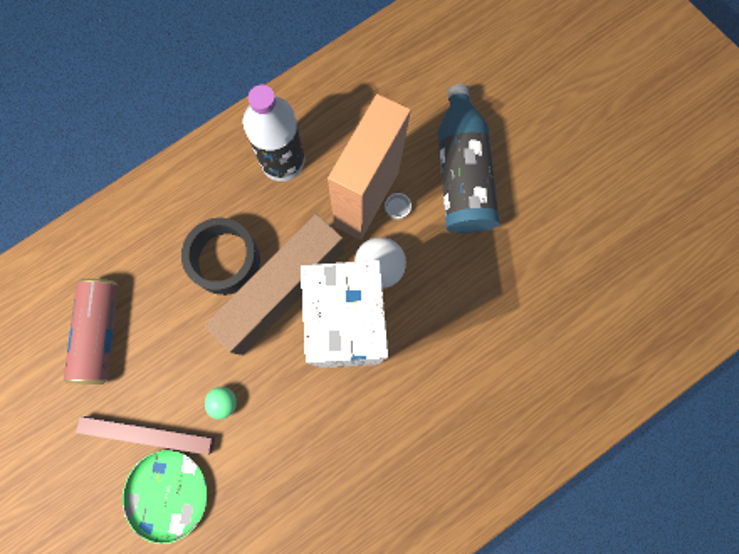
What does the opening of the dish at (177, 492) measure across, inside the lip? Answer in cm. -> roughly 10 cm
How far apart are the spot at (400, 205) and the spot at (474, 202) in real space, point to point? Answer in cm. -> roughly 11 cm
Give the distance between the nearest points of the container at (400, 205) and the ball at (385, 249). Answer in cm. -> roughly 4 cm
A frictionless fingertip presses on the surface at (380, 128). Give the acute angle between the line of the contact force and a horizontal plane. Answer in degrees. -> roughly 90°
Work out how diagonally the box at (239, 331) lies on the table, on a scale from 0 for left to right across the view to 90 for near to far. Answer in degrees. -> roughly 47°
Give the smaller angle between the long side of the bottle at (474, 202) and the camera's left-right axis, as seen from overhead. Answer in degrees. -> roughly 87°
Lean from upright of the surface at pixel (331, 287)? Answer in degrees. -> roughly 90°
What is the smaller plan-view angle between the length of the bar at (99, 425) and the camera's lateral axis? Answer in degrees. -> roughly 7°
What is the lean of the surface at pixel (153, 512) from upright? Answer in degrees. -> roughly 90°
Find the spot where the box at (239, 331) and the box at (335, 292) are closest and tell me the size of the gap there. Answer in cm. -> roughly 2 cm
